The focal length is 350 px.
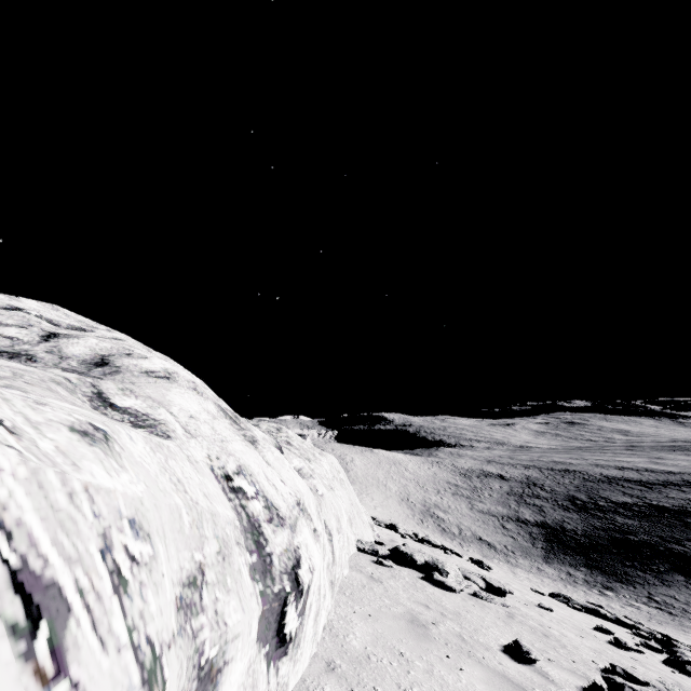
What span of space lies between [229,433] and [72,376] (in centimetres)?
179

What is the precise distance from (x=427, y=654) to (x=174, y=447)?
4961 millimetres

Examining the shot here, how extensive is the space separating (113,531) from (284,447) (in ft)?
18.4

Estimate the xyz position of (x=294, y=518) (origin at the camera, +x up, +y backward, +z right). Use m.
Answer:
(-2.03, -4.05, -0.60)

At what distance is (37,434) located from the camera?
1813 millimetres

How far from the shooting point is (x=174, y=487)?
2.60 meters

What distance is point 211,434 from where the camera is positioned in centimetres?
411

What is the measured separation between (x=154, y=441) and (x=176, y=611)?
4.34ft

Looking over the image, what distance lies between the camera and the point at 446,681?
4473 millimetres

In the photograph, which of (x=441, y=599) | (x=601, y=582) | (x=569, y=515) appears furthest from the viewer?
(x=569, y=515)

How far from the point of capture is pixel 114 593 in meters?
1.57

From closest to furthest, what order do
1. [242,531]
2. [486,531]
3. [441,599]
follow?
[242,531]
[441,599]
[486,531]

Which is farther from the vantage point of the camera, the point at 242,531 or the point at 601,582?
the point at 601,582

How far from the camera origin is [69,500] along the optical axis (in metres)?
1.59

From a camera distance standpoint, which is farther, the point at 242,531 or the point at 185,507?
the point at 242,531

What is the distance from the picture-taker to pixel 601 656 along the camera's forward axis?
25.1ft

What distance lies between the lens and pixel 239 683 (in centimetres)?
244

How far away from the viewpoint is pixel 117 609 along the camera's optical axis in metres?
1.54

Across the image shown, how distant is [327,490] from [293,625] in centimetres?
384

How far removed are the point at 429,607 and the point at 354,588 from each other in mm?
1728

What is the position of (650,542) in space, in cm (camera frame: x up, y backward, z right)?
(-3016, -5288, 4668)

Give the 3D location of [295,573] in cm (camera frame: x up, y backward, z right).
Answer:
(-233, -352, -51)

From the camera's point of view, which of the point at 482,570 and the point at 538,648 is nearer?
the point at 538,648
